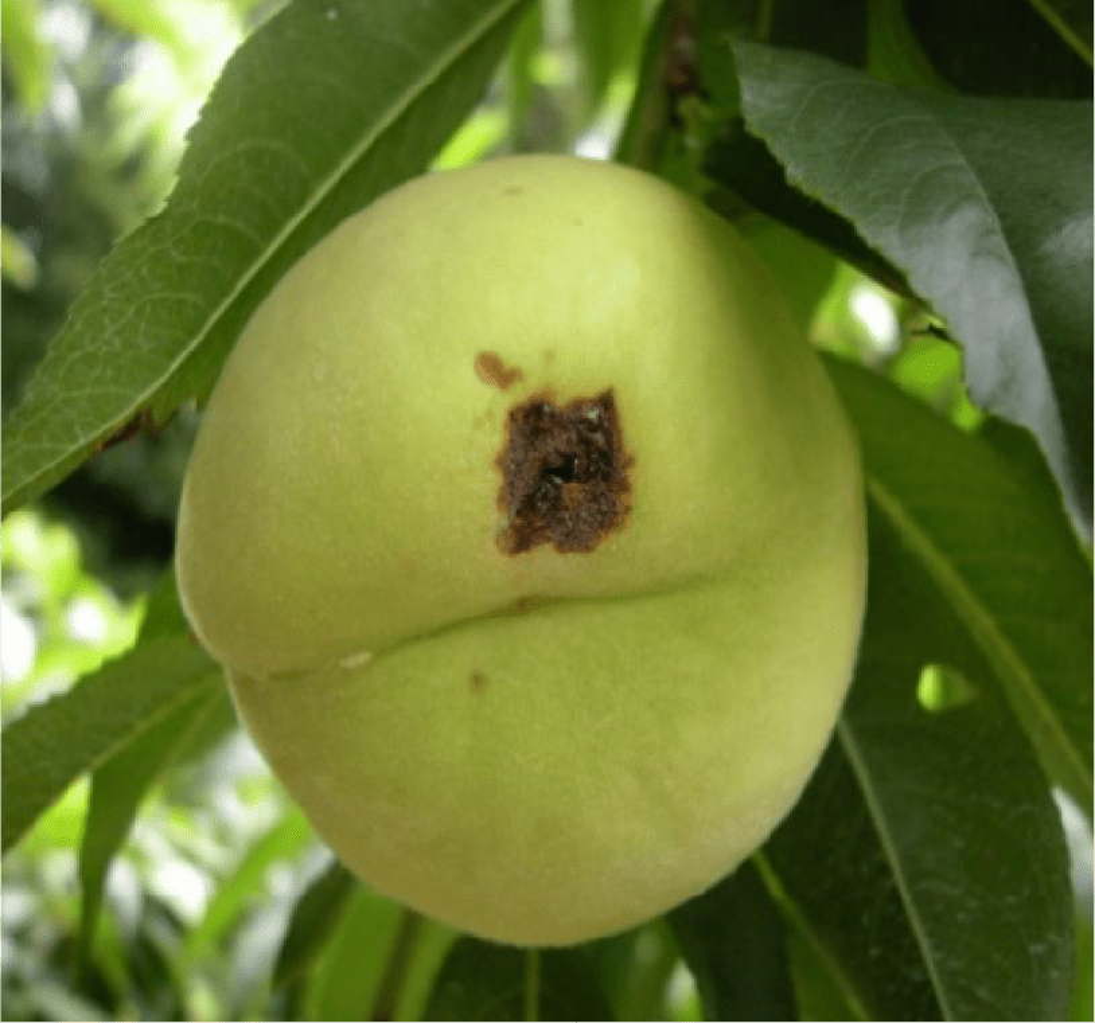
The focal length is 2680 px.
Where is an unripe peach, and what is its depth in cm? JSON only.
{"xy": [532, 549], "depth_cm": 19.9}
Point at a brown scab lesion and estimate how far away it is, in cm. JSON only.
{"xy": [562, 475], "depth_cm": 19.7}
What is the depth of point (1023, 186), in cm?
20.3
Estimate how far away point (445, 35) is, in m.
0.254
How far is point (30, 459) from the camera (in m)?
0.213
